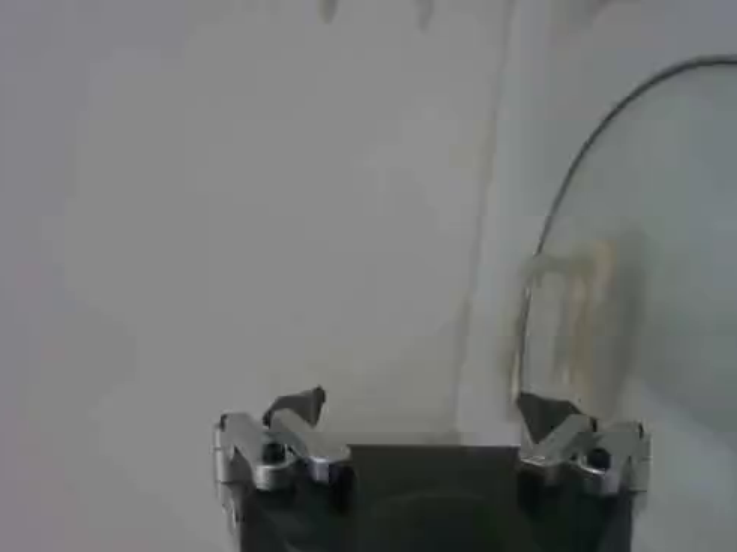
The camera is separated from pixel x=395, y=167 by 60.7 centimeters.
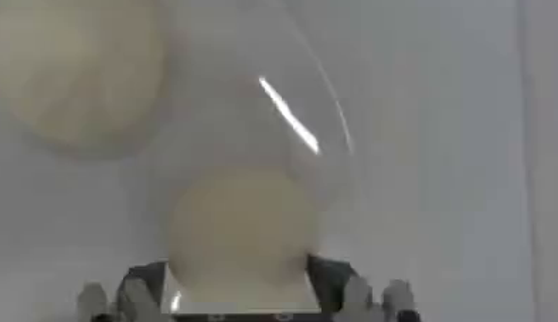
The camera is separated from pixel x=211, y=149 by 23.3 centimeters.
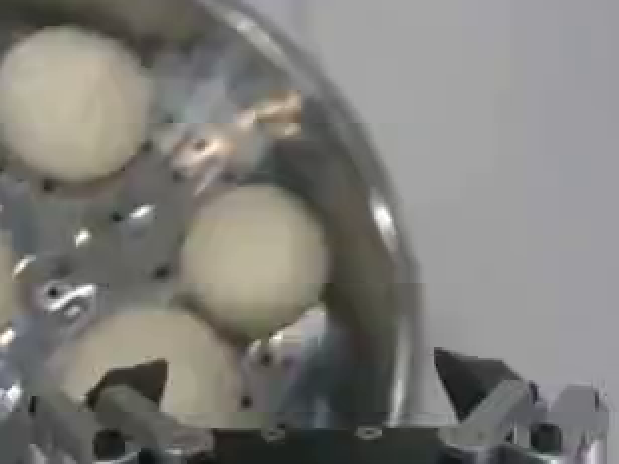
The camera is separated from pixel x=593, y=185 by 42.0 centimeters.
